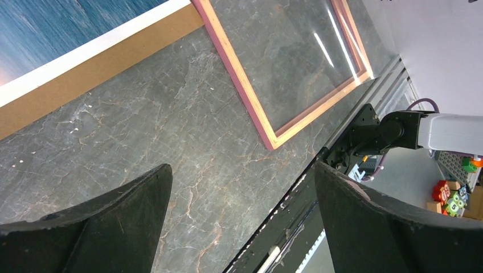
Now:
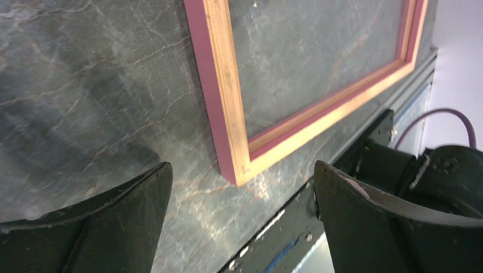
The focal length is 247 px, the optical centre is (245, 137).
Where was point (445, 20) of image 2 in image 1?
[391, 37]
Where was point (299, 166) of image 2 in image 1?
[306, 147]
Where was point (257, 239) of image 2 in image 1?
[293, 190]
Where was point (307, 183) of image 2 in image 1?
[316, 158]
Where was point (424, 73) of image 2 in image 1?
[394, 72]
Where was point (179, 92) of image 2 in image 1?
[233, 119]
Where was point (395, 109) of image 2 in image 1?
[375, 102]
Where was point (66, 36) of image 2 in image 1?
[198, 109]
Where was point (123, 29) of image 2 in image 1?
[212, 103]
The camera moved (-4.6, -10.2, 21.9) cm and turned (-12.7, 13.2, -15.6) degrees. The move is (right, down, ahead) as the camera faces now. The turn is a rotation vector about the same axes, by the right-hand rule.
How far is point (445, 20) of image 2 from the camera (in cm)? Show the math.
Same point in image 1: (391, 37)
Lens distortion: small
Corrected for the turn = (391, 37) rotated by (12.7, -13.2, 15.6) degrees = (360, 20)
Shift in x = 360 - 445 = -85 px
Pixels from centre = 360 - 245 = 115 px
Depth = (focal length * move right - pixels from centre * move ahead) / shift = (247 * (-4.6) - 115 * 21.9) / (-85) = (-1136.2 - 2518.5) / (-85) = -3654.7 / (-85) = 43.0 cm
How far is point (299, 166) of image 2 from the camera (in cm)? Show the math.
Same point in image 1: (306, 147)
Lens distortion: small
Corrected for the turn = (306, 147) rotated by (12.7, -13.2, 15.6) degrees = (251, 101)
Shift in y = 101 - 166 = -65 px
Pixels from centre = 101 - 137 = -36 px
Depth = (focal length * move down - pixels from centre * move ahead) / shift = (247 * (-10.2) - (-36) * 21.9) / (-65) = (-2519.4 - (-788.4)) / (-65) = -1731 / (-65) = 26.6 cm
